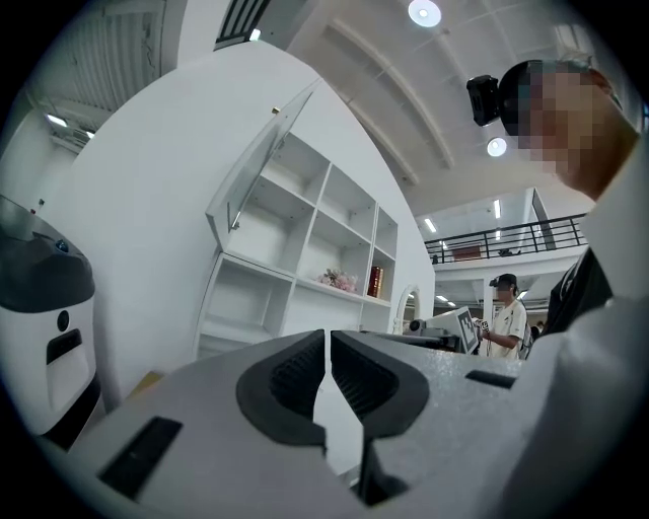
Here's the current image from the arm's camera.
Query: What's the z-distance of the surface at (372,137) from the camera, in meters?
Result: 4.00 metres
Query: Work out how far the surface at (232,335) is from the camera's viewpoint. Measure in meters.
Result: 0.41 metres
Query: Find the distance between the surface at (269,302) and the camera. Measure in meters.
Result: 0.68 metres
Query: Is the surface at (373,200) or the surface at (426,209) the nearer one?
Result: the surface at (373,200)
Query: Let me know the depth of the surface at (426,174). Measure in meters.
Result: 4.53 metres
